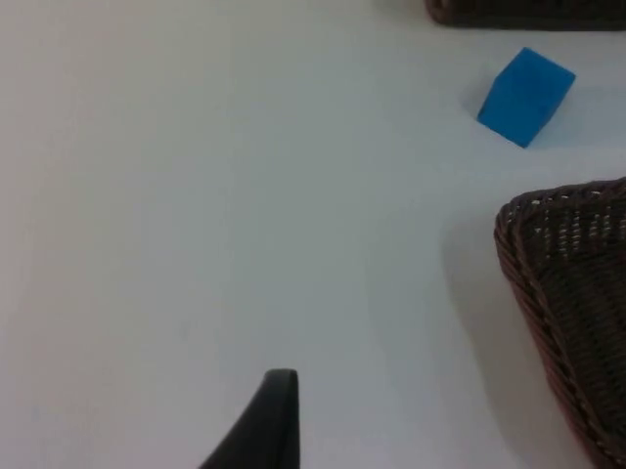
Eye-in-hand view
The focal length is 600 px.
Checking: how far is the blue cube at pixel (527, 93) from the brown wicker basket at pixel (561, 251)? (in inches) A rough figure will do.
Approx. 5 inches
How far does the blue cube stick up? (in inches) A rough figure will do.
Approx. 2 inches
